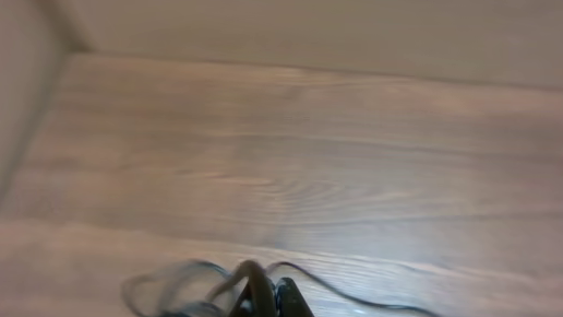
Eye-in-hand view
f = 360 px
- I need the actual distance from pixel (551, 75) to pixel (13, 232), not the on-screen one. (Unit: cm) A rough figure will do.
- 102 cm
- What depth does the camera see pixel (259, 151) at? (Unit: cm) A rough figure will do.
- 65 cm
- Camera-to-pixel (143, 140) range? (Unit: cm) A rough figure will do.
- 67 cm
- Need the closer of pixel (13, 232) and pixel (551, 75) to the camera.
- pixel (13, 232)
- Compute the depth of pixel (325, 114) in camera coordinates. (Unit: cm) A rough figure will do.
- 69 cm
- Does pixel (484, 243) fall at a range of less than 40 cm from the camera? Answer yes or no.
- no
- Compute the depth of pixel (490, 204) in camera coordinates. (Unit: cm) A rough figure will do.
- 61 cm
